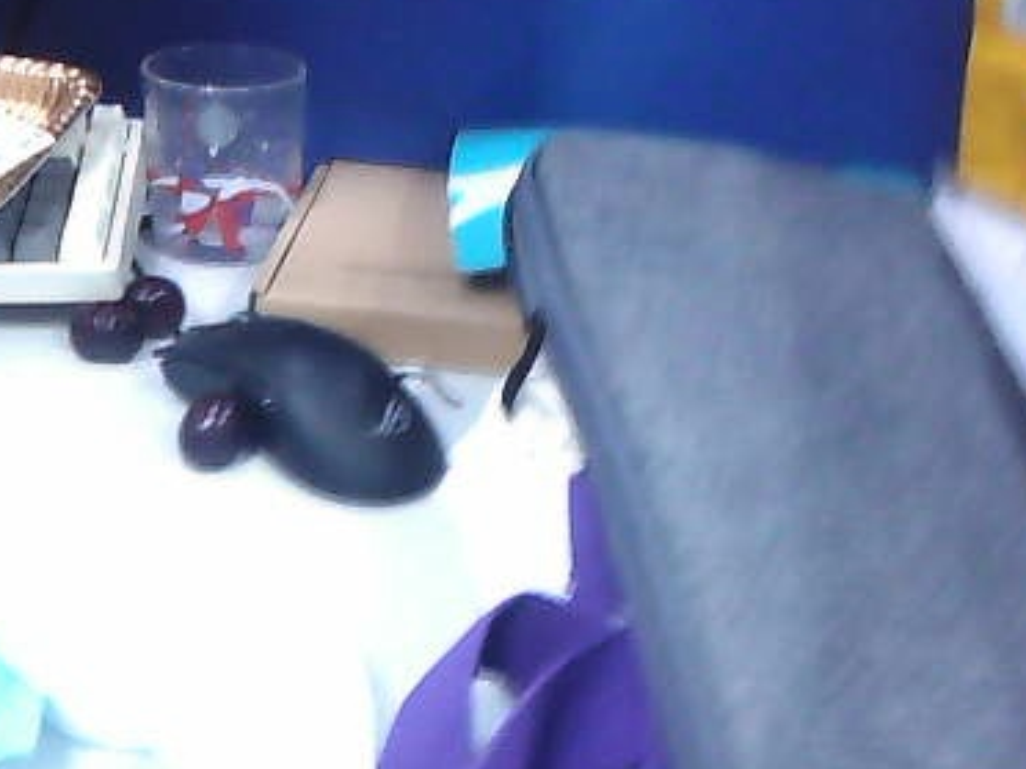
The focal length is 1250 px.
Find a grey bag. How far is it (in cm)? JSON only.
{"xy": [801, 569], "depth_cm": 28.1}
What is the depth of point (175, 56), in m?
0.627
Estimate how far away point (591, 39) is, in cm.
62.3
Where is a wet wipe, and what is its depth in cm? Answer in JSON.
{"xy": [216, 704], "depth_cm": 34.5}
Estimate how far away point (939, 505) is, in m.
0.307
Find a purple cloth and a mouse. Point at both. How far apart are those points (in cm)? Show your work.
Purple cloth: pixel (497, 767), depth ~ 26.6 cm
Mouse: pixel (318, 414), depth ~ 44.3 cm
Difference across the image ~ 8.6 cm
Depth difference = 44.3 - 26.6 = 17.7 cm
Straight-line distance = sqrt(difference across the image**2 + depth difference**2) = sqrt(8.6**2 + 17.7**2) = 19.7 cm
